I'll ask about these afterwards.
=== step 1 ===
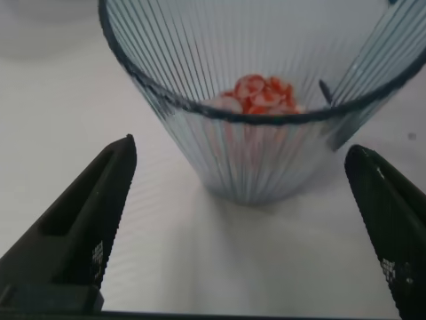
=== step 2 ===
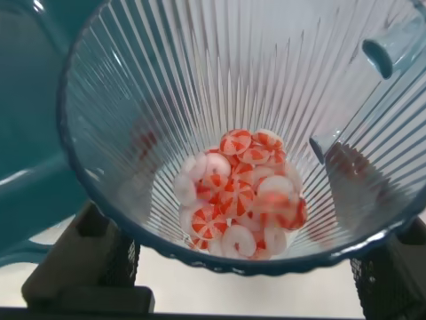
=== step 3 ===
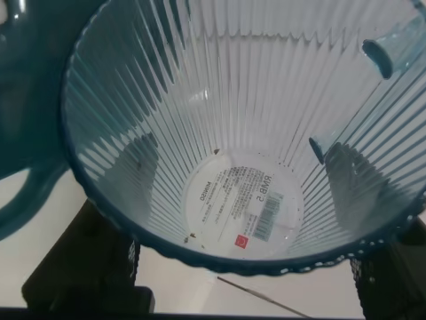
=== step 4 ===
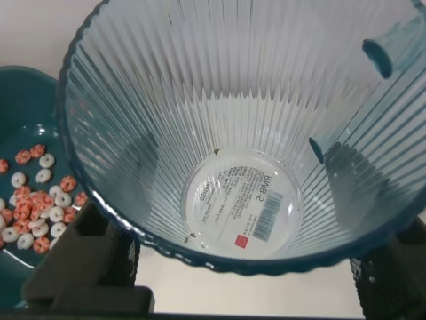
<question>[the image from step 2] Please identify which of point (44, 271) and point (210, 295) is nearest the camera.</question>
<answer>Point (44, 271) is closer.</answer>
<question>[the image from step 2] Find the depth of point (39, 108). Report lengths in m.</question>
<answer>Its depth is about 0.221 meters.</answer>
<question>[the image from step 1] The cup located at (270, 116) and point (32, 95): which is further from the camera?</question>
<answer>The more distant is point (32, 95).</answer>
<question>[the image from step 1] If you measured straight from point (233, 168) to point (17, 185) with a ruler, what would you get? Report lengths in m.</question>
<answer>Best guess: 0.151 meters.</answer>
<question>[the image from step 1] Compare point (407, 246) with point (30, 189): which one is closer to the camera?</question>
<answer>Point (407, 246).</answer>
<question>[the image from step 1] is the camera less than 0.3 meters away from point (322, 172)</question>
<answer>Yes.</answer>
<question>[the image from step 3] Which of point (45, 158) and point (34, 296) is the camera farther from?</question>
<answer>I think point (45, 158).</answer>
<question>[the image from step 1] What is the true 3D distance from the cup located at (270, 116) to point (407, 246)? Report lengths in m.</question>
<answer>The distance is about 0.061 meters.</answer>
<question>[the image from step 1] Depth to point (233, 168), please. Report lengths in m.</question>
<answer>Point (233, 168) sits about 0.090 meters away.</answer>
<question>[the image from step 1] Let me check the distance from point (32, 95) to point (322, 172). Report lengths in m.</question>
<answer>Roughly 0.197 meters in a straight line.</answer>
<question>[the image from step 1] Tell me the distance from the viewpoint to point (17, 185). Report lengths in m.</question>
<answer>It's about 0.174 meters away.</answer>
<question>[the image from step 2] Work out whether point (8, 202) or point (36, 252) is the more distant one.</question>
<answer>It's point (8, 202).</answer>
